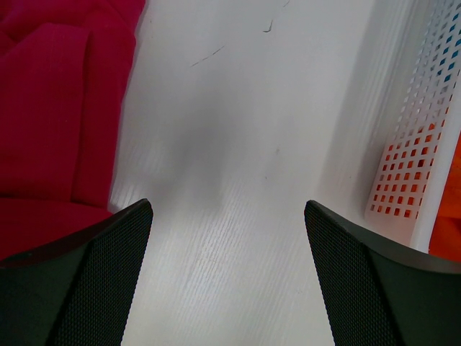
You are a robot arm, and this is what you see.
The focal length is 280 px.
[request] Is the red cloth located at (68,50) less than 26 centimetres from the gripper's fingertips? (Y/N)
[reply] Y.
